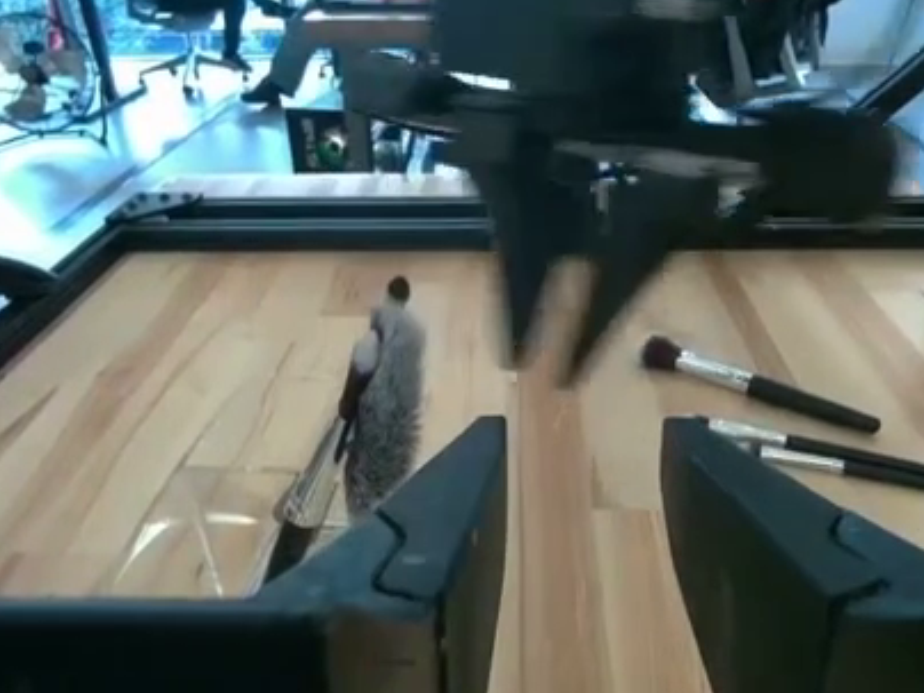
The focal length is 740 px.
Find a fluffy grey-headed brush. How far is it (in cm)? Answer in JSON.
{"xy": [387, 417], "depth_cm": 21.9}
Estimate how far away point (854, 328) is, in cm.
49.0
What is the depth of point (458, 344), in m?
0.48
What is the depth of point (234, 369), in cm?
45.3
